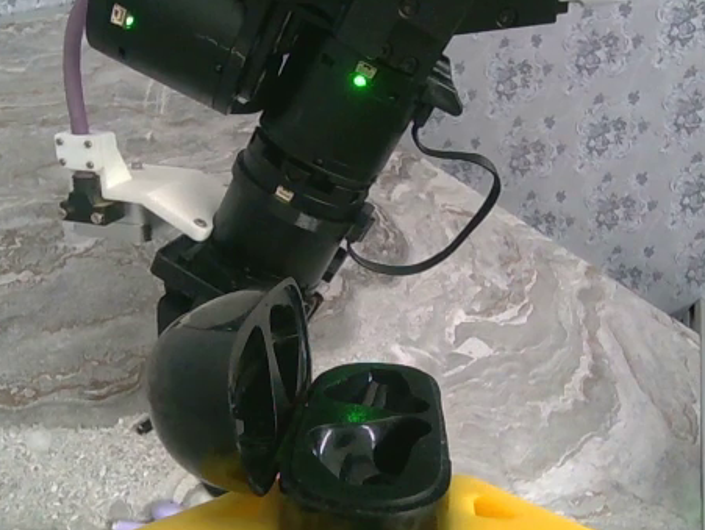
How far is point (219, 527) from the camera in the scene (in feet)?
0.227

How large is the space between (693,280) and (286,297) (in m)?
0.714

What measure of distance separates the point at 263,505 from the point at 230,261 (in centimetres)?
20.0

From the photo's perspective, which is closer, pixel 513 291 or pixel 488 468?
pixel 488 468

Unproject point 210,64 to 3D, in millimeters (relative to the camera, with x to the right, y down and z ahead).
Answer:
(-53, -74, 229)

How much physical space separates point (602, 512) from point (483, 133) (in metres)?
0.443

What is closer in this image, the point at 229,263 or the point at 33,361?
the point at 229,263

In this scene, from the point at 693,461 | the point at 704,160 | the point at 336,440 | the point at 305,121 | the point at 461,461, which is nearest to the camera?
the point at 336,440

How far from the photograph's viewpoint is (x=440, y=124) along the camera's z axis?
0.730 meters

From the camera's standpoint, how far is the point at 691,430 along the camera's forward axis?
1.663ft

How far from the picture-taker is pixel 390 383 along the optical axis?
88mm

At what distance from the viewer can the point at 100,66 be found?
0.563 meters

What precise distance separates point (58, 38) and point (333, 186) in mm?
448

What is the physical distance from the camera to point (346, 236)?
0.900 ft

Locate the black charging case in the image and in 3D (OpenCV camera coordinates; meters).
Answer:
[361,457], at (0.001, 0.024, 0.075)

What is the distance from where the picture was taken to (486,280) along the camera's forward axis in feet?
1.799

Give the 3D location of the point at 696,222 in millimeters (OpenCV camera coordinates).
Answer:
(370, -45, 656)

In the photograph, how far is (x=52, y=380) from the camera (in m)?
0.324
